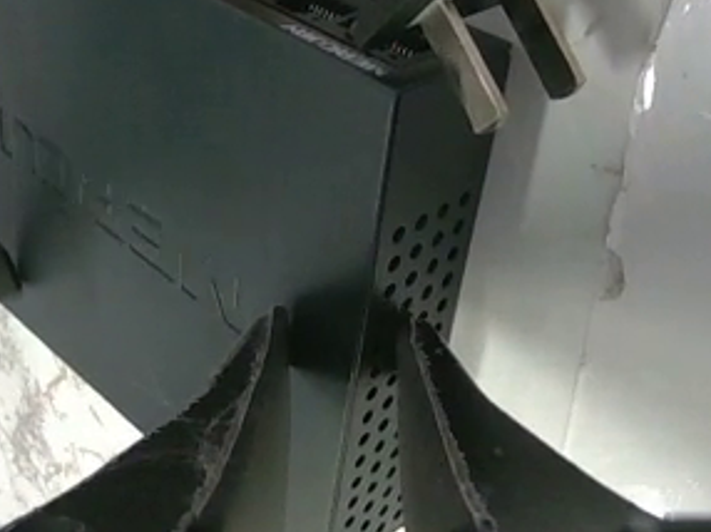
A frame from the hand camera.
Where along the depth axis is the surface at column 707, row 463, counting from the camera, in centimetres?
about 14 cm
Measure the surface at column 177, row 217 to the surface at column 707, row 463, straight line. (in centimetres)
about 9 cm
So how far is the surface at column 309, row 182 from the surface at column 617, row 170, in centimetres?
about 4 cm
how much further is the surface at column 177, row 217 than the surface at column 617, row 170 from the cam
(in centimetres)
about 3 cm
I want to know how far the surface at column 53, row 68 is from the camera. (in centimetres)
about 17 cm
Estimate the distance from the camera to the surface at column 309, row 182. (in centimetres)
about 14 cm
From the camera's point of view, which is nearer: the surface at column 302, row 125 or the surface at column 108, row 520?
the surface at column 108, row 520
how far between the surface at column 302, row 125 and the surface at column 108, row 520
(in centimetres)
about 7 cm
